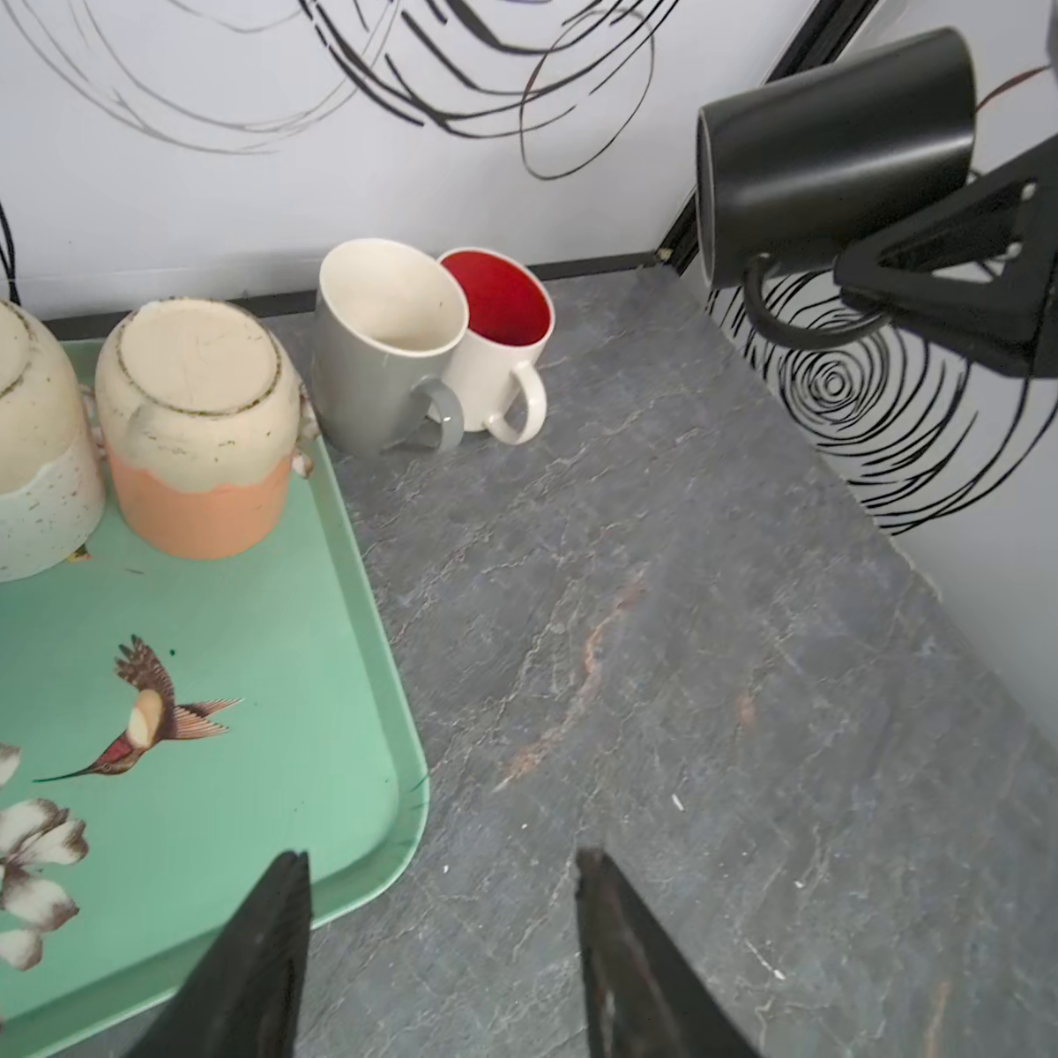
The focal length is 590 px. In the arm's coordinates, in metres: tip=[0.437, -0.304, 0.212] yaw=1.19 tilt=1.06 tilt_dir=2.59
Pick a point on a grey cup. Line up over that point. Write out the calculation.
Grey cup: at (381, 358)
Where the gripper would land: (304, 913)
Gap right in the image ≈ -0.001 m
Gap up in the image ≈ 0.219 m
Image right, in the arm's axes = (cos(yaw), sin(yaw)) = (cos(1.19), sin(1.19)) = (0.372, 0.928)
Image up, in the arm's axes = (-sin(yaw), cos(yaw)) = (-0.928, 0.372)
Move = gap right × image right + gap up × image up = -0.001 × (0.372, 0.928) + 0.219 × (-0.928, 0.372) = (-0.204, 0.081) m
New position = tip + move = (0.437, -0.304) + (-0.204, 0.081) = (0.233, -0.223) m
Length of the move = √((-0.204)² + 0.081²) = 0.219 m
Lined up before moving (within 0.02 m)? 0.219 ≥ 0.02, so no
